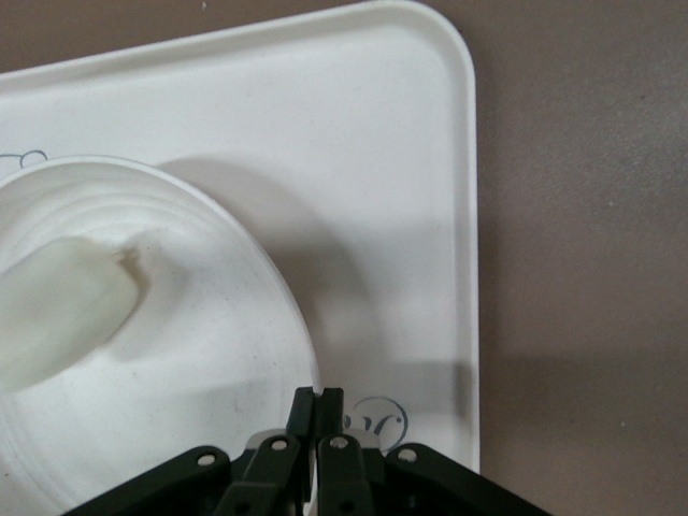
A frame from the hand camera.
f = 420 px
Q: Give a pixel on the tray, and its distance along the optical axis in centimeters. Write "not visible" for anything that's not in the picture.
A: (377, 205), 16.9 cm
